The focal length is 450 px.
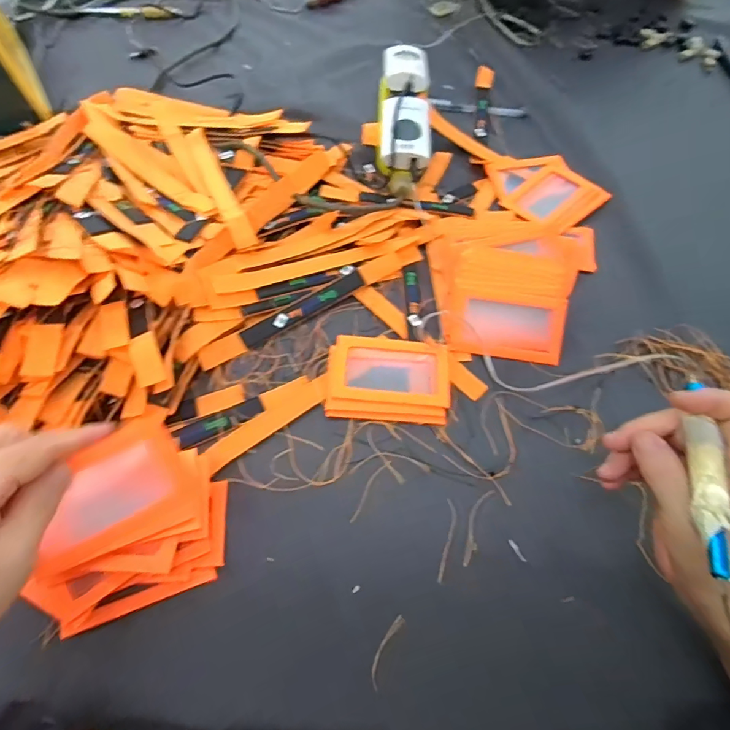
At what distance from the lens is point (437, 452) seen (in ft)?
1.266

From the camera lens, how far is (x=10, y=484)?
22.2cm

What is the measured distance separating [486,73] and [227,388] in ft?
1.842

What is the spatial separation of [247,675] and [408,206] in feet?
1.488

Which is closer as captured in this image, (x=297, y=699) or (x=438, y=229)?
(x=297, y=699)

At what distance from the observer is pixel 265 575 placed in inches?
13.29

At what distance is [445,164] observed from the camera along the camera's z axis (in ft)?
1.831

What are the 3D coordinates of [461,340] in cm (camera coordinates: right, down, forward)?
(9.3, -2.3, 43.3)

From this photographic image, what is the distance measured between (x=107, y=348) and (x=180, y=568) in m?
0.178

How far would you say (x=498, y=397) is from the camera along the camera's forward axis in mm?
412

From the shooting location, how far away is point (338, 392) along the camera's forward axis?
0.400 m

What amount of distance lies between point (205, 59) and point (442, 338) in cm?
54.3

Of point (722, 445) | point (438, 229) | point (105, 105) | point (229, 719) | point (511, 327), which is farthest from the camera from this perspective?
point (105, 105)

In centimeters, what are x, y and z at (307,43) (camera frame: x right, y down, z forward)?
(-8.6, -47.9, 66.9)

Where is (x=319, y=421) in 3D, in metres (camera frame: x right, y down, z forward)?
(-0.039, 0.049, 0.392)

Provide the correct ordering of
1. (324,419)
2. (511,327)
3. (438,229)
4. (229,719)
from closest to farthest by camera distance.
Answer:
1. (229,719)
2. (324,419)
3. (511,327)
4. (438,229)

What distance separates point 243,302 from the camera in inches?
16.97

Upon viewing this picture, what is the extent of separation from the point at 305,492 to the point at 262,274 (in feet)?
0.701

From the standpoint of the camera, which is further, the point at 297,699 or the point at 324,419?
the point at 324,419

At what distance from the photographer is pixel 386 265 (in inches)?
18.45

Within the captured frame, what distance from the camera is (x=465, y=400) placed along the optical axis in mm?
409

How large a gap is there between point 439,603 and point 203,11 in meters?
0.865

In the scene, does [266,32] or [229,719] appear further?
[266,32]
